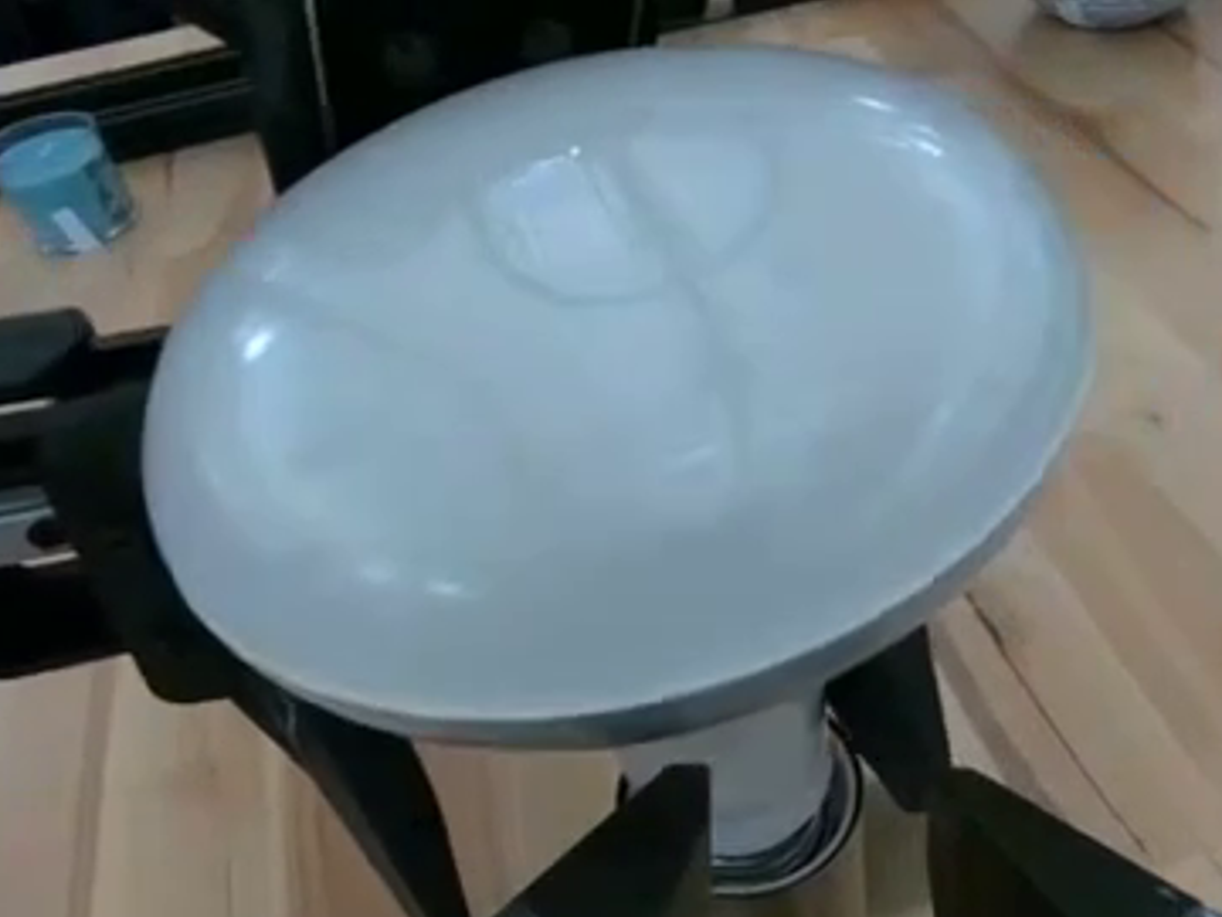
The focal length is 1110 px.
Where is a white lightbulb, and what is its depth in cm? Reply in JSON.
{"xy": [616, 371], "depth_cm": 10.6}
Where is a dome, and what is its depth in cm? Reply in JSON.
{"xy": [453, 721], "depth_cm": 9.6}
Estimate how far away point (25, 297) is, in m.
0.47
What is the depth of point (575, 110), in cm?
12.6
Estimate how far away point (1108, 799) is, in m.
0.26
